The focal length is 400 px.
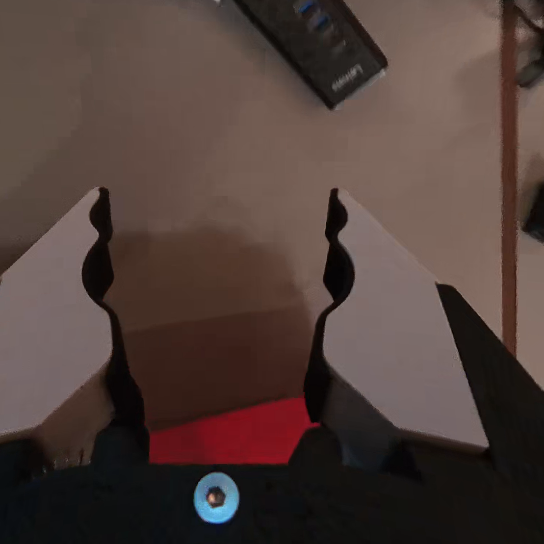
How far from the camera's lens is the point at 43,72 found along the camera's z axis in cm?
21.9

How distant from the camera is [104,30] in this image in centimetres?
23.0

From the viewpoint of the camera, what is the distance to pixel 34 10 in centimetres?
21.0

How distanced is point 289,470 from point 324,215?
28.8 cm

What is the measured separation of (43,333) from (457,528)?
0.236 ft

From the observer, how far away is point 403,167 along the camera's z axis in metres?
0.36

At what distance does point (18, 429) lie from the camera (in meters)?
0.06

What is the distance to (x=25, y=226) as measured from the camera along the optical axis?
0.23m

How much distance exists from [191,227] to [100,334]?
0.705 feet

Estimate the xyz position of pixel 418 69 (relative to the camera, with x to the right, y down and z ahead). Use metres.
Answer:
(0.126, -0.180, 0.346)

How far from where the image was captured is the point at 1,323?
0.07 metres

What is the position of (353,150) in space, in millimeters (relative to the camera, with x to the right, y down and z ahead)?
(66, -105, 333)

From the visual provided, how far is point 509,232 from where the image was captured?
0.43m

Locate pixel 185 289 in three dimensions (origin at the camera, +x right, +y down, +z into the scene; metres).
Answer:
(-0.067, 0.010, 0.291)

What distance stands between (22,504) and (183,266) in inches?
9.54

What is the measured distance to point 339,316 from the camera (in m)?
0.09
